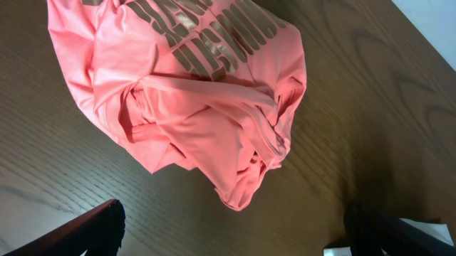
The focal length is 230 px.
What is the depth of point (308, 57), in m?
0.351
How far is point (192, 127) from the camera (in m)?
0.279
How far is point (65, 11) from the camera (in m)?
0.227
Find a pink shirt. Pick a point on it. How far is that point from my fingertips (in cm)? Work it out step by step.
Where the fingertips would meet: at (227, 210), depth ≈ 9.5 cm
Pink shirt: at (184, 67), depth ≈ 26.0 cm
Ahead = object depth - fingertip depth = 26.0 - 9.5 = 16.5 cm
Right of the fingertips ≈ -5.0 cm
Down from the fingertips ≈ -10.2 cm
Distance = √(ahead² + right² + down²) = √(16.5² + (-5.0)² + (-10.2)²) = 20.0 cm
